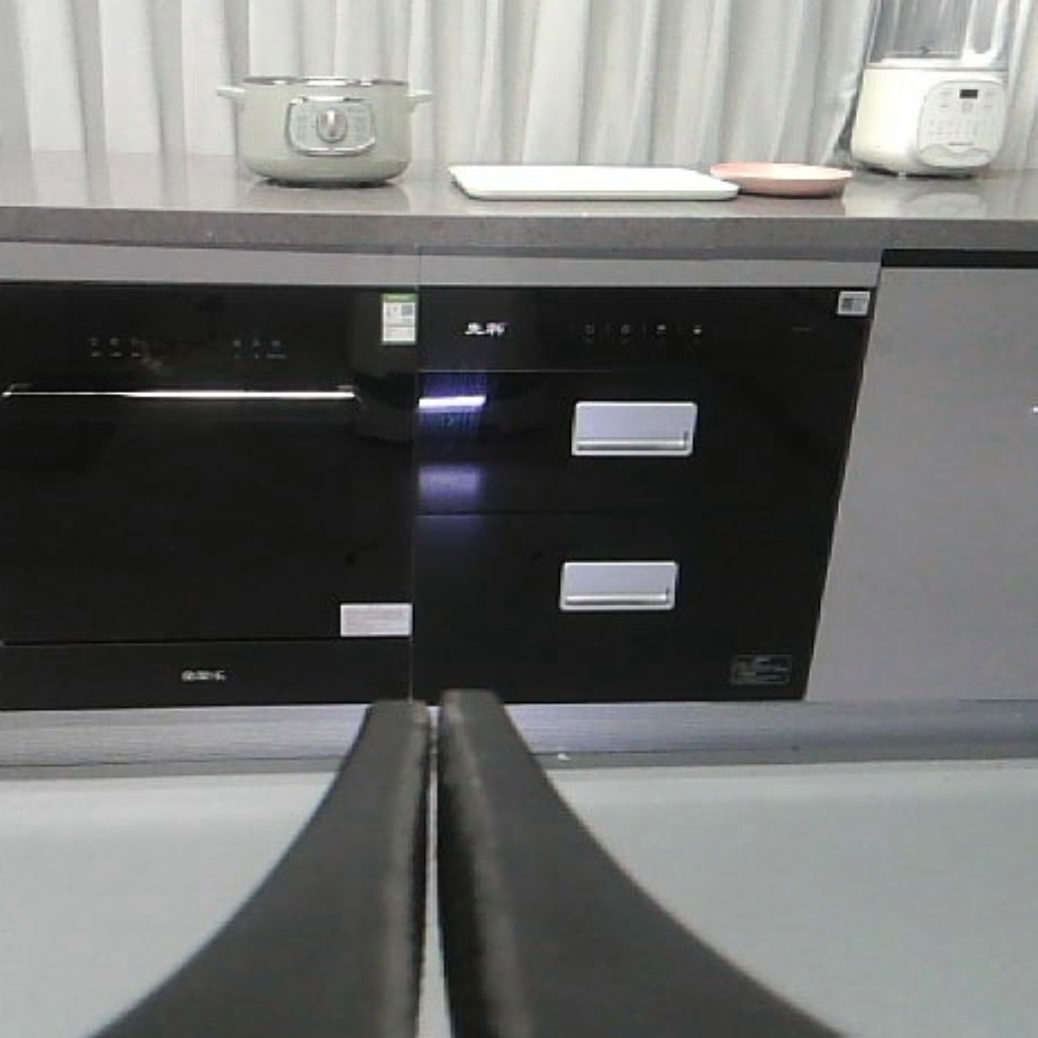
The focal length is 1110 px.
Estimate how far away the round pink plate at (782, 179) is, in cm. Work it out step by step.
Real span ≈ 17.9 cm
Edge pixels: (713, 177), (848, 182)
Span in the image = sqrt((848 - 713)^2 + (182 - 177)^2) = 135 px
Depth = focal length * real span / span in the image = 1110 * 17.9 / 135 = 147.2 cm
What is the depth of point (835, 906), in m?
1.44
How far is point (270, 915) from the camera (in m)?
0.07
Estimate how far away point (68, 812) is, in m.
1.58
